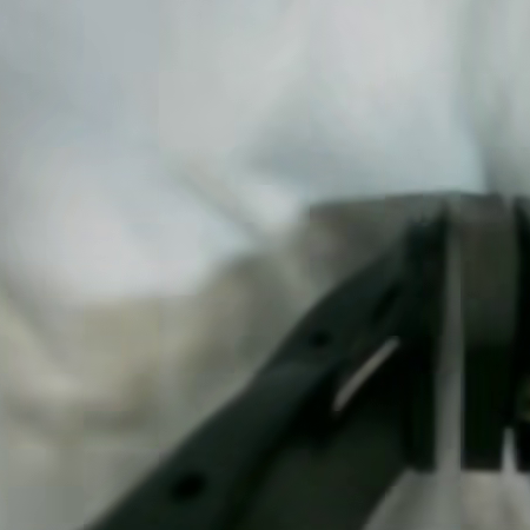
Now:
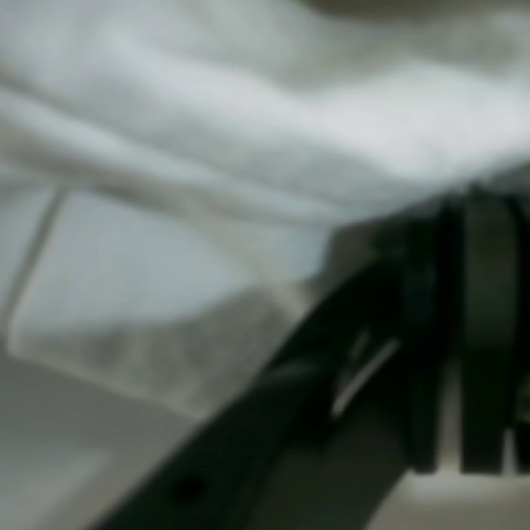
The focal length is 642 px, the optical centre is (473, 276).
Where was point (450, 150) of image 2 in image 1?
hidden
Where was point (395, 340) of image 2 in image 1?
on the gripper
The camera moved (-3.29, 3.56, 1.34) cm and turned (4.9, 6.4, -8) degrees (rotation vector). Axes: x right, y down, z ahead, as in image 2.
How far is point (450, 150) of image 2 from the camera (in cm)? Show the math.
Same point in image 1: hidden, so can't triangulate
Depth ≈ 9.8 cm
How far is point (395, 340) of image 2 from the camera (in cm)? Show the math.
Same point in image 1: it moves with the camera, so can't triangulate
Depth ≈ 9.1 cm
